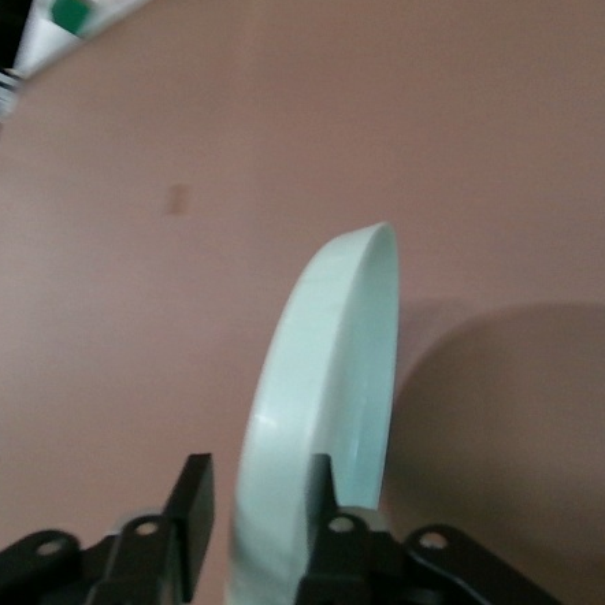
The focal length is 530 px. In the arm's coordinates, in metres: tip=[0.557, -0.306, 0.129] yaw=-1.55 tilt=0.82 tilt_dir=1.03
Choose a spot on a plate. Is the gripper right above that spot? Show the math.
Plate: pixel (330, 374)
Going straight down, the gripper lands at: (455, 468)
Offset right in the image ≈ 0.030 m (as if seen from straight overhead; perspective puts the point's pixel left of the landing spot)
Offset up in the image ≈ 0.030 m
Image right, in the arm's axes = (cos(yaw), sin(yaw)) = (cos(-1.55), sin(-1.55)) = (0.021, -1.000)
Image up, in the arm's axes = (-sin(yaw), cos(yaw)) = (1.000, 0.021)
Move = offset right × image right + offset up × image up = 0.030 × (0.021, -1.000) + 0.030 × (1.000, 0.021) = (0.031, -0.029) m
Goal = tip + move = (0.557, -0.306) + (0.031, -0.029) = (0.588, -0.335) m
Length of the move = √(0.031² + (-0.029)²) = 0.042 m
Lined up (within 0.02 m)? 0.042 ≥ 0.02, so no
